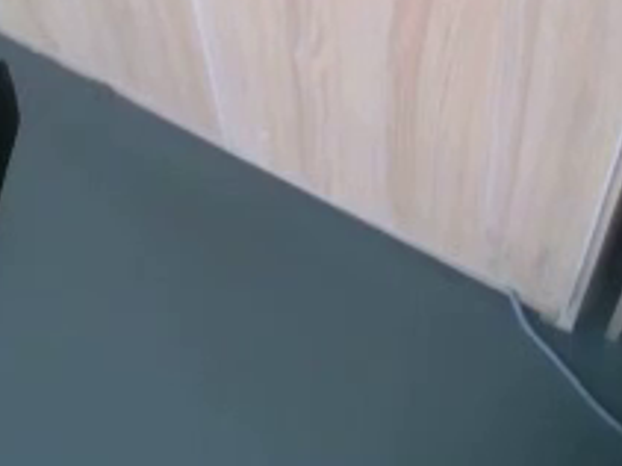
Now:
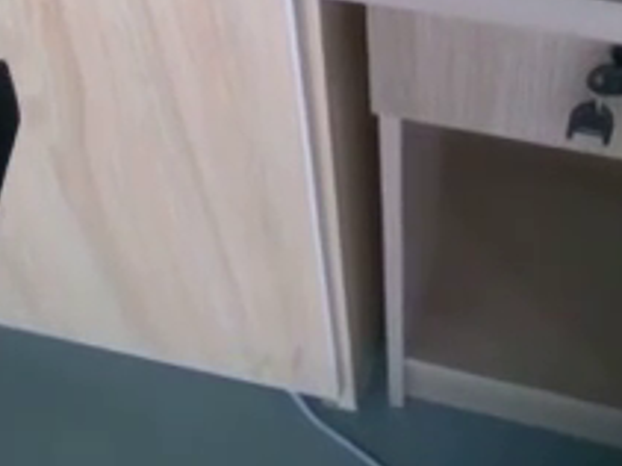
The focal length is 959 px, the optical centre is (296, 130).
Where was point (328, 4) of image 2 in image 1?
out of view
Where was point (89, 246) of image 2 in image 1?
[389, 98]
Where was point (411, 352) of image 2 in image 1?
out of view
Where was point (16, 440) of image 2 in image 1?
[247, 275]
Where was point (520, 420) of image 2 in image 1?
out of view
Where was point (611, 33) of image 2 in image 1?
out of view
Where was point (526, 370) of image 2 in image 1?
out of view
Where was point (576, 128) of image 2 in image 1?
out of view
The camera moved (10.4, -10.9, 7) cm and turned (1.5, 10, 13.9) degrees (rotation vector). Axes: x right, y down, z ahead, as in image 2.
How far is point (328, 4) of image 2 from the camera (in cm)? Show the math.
Same point in image 1: out of view, so can't triangulate
Estimated depth: about 53.2 cm
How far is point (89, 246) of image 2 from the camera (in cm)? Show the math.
Same point in image 1: (389, 98)
Lens distortion: small
Corrected for the turn = (389, 98) rotated by (-1.5, -10, -13.9) degrees = (215, 122)
Shift in x = 215 - 89 = 126 px
Pixels from centre = 215 - 296 = -81 px
Depth = (focal length * move right - pixels from centre * move ahead) / shift = (959 * 10.4 - (-81) * 7) / 126 = (9973.6 - (-567)) / 126 = 10540.6 / 126 = 83.7 cm
